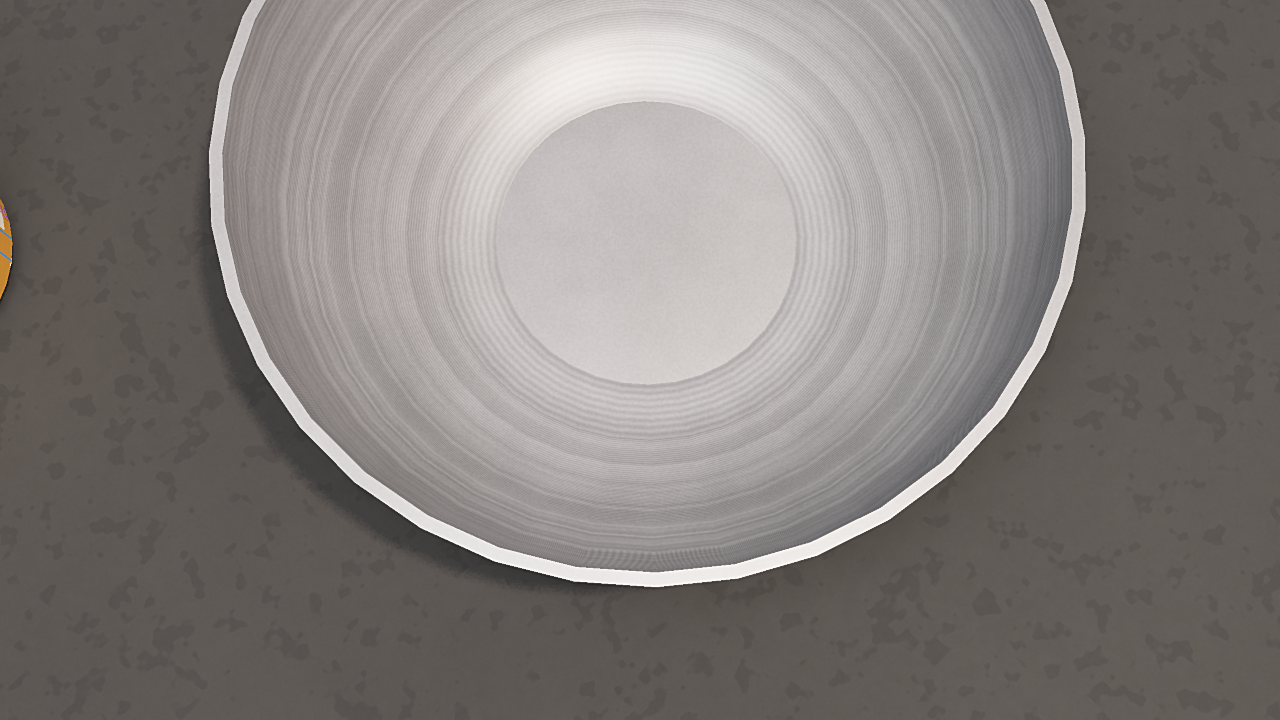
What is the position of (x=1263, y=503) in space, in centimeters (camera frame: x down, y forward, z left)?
(3.7, 38.0, -16.1)

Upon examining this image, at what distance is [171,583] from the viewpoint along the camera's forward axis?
0.375 meters

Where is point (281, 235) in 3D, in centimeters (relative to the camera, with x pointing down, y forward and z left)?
(-3.0, 35.3, 8.6)

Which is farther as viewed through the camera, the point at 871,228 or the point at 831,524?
the point at 871,228

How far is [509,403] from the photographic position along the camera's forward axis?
377 millimetres

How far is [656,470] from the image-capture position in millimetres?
368

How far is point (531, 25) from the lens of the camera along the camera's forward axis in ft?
1.304

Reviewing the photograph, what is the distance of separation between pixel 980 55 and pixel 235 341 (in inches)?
8.12

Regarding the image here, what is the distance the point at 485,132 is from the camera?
1.306 ft

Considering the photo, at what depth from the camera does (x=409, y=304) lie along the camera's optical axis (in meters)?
0.379

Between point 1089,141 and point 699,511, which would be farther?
point 1089,141

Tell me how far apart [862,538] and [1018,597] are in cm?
4.2

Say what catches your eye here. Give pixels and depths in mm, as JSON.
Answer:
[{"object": "bowl", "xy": [647, 259], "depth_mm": 392}]

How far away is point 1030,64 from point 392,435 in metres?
0.174

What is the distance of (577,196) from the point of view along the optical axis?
397mm

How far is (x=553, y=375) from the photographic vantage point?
38.3 centimetres

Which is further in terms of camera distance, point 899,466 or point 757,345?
point 757,345

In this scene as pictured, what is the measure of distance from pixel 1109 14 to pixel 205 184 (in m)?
0.256
